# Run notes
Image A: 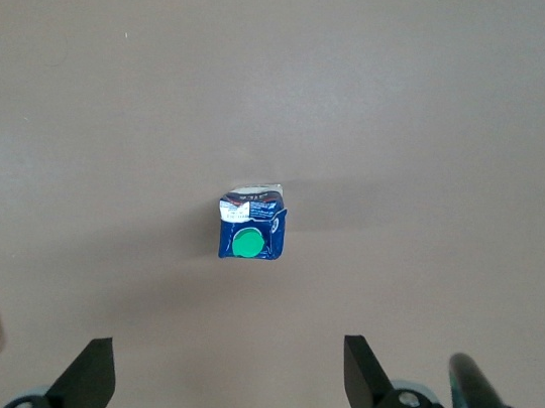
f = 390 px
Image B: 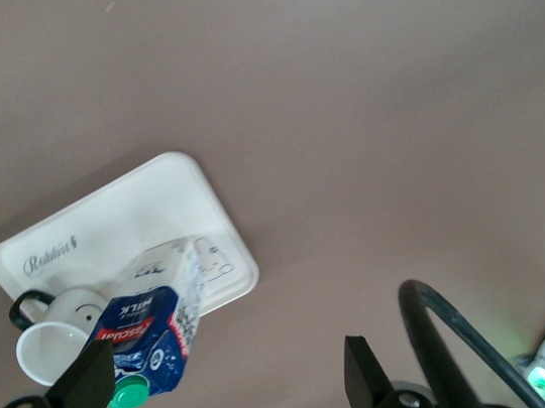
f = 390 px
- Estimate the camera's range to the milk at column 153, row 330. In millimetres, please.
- 318 mm
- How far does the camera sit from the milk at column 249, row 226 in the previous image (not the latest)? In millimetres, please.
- 423 mm
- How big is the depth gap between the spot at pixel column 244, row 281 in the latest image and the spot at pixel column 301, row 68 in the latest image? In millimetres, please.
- 77 mm
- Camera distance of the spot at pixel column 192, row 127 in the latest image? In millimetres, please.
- 470 mm
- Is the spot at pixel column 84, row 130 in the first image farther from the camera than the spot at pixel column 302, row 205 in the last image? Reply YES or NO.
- YES
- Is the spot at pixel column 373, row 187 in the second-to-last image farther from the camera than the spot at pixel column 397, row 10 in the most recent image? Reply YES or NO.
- YES
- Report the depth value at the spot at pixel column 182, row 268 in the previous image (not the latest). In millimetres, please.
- 632 mm
